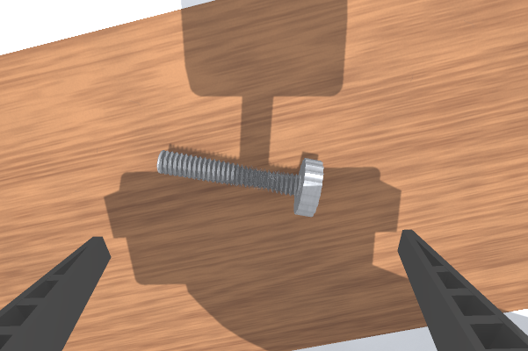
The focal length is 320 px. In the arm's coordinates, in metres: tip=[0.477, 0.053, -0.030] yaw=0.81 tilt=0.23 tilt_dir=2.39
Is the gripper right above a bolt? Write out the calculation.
Bolt: pixel (235, 174)
Where the gripper would land: (262, 185)
Gap right in the image ≈ -0.011 m
Gap up in the image ≈ 0.013 m
Image right, in the arm's axes = (cos(yaw), sin(yaw)) = (cos(0.81), sin(0.81)) = (0.689, 0.724)
Image up, in the arm's axes = (-sin(yaw), cos(yaw)) = (-0.724, 0.689)
Move = gap right · image right + gap up · image up = -0.011 · (0.689, 0.724) + 0.013 · (-0.724, 0.689) = (-0.017, 0.001) m
New position = tip + move = (0.477, 0.053) + (-0.017, 0.001) = (0.460, 0.054) m
Length of the move = √((-0.017)² + 0.001²) = 0.017 m
Lined up (within 0.02 m)? 0.017 < 0.02, so yes
